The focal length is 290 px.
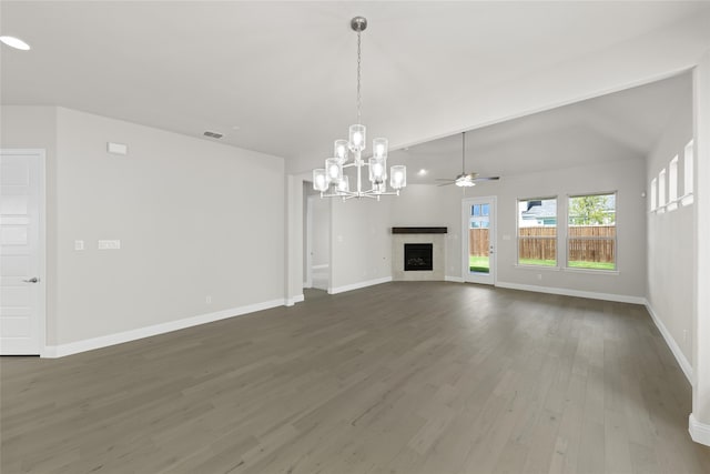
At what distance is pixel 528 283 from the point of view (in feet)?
23.5

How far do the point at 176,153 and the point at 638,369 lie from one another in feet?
21.3

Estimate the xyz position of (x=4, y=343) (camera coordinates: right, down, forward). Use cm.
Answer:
(-423, 129, 345)

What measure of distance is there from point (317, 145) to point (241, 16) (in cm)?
296

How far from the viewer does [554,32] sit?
7.22 ft

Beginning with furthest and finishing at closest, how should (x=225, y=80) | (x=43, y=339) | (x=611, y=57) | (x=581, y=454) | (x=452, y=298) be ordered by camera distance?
(x=452, y=298) → (x=43, y=339) → (x=225, y=80) → (x=611, y=57) → (x=581, y=454)

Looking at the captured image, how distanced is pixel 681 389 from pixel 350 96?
438 cm

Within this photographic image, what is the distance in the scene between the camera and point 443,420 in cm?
221

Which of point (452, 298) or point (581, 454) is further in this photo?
point (452, 298)

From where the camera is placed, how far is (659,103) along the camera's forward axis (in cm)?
357

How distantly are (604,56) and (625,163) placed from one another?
492cm

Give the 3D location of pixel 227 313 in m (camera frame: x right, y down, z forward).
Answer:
(-2.21, 1.33, 4.96)

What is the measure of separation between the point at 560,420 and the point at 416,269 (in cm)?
657

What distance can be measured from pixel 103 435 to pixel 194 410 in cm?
58

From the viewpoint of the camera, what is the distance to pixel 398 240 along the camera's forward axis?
28.7ft

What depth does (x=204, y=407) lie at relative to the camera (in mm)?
2396

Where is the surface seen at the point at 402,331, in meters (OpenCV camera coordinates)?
(0.70, 1.40, 4.23)

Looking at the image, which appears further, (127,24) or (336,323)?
(336,323)

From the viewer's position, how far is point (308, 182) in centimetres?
752

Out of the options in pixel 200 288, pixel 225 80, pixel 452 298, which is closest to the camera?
pixel 225 80

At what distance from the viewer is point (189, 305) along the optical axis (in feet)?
14.8

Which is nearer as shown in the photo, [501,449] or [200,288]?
[501,449]

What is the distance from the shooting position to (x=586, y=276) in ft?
20.8
